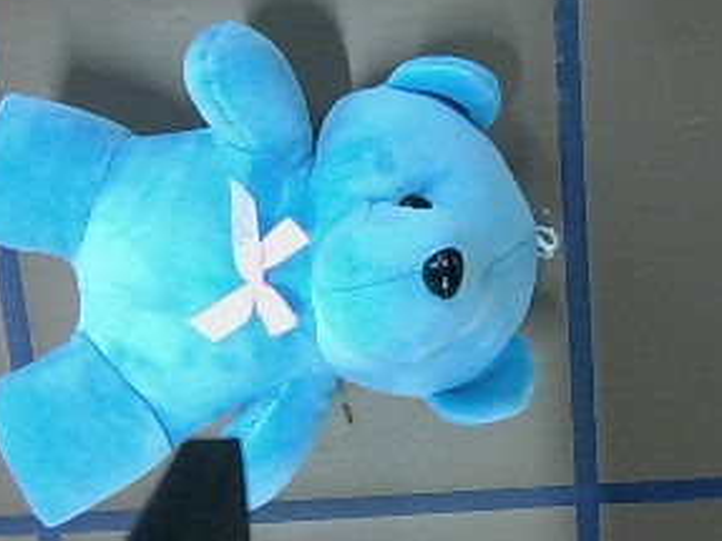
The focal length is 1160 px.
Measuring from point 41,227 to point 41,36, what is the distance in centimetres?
9.0

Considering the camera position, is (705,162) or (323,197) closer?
(323,197)

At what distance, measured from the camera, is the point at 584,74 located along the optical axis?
458 mm

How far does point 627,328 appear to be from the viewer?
47.9 cm

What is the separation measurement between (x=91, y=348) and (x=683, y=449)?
242 mm

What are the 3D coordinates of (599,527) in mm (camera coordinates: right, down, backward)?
(102, 110, -498)

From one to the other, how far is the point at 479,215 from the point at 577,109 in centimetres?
8.1

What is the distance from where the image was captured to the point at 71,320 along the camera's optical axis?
508 millimetres

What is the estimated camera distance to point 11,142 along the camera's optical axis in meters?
0.433

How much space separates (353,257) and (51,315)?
0.163 metres

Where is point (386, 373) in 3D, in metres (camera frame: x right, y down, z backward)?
(0.009, 0.036, -0.414)

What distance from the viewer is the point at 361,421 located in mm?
500

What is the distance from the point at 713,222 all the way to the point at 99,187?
0.240 meters

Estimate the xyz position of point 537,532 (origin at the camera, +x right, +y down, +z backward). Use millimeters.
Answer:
(75, 112, -502)

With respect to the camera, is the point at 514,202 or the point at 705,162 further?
the point at 705,162

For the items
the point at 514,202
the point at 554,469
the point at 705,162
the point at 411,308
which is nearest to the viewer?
the point at 411,308

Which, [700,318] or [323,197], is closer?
[323,197]

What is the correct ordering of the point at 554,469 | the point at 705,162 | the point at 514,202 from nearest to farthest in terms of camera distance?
the point at 514,202 → the point at 705,162 → the point at 554,469

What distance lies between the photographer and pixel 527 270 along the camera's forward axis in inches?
17.12

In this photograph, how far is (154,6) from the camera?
47.2cm

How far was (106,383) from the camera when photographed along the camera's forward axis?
43.7cm

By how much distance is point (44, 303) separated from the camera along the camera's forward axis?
506mm

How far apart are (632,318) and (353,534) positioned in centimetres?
15.1
